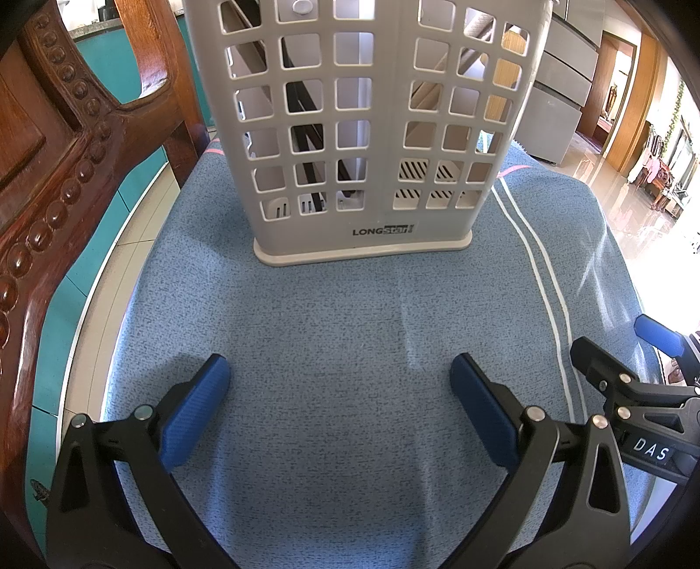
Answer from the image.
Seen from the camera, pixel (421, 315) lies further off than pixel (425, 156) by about 25 mm.
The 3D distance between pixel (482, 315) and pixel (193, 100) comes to 260 mm.
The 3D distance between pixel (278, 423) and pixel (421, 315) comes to 80 mm.
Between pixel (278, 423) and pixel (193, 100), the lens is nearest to pixel (278, 423).
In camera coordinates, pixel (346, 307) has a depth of 125 mm.
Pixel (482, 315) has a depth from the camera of 123 mm.
